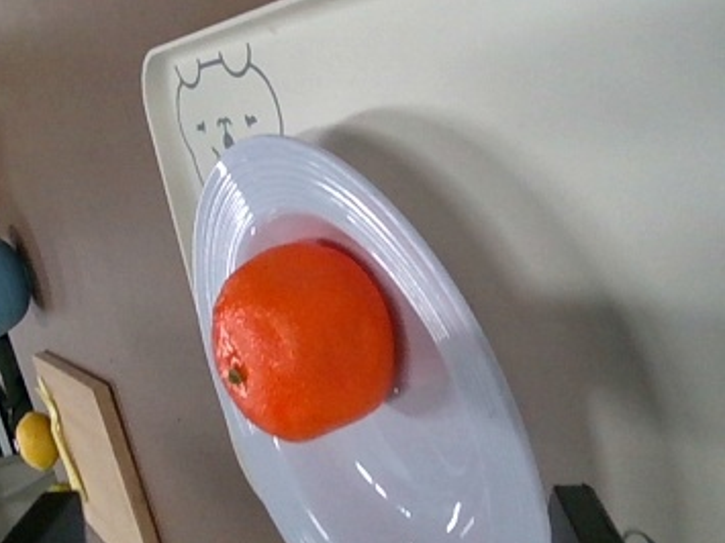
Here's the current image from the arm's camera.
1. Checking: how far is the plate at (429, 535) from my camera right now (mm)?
345 millimetres
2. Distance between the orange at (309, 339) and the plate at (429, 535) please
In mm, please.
123 millimetres
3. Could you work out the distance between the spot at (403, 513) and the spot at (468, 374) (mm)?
141 millimetres
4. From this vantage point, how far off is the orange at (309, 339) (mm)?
273 millimetres
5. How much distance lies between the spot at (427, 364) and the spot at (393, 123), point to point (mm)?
94 millimetres
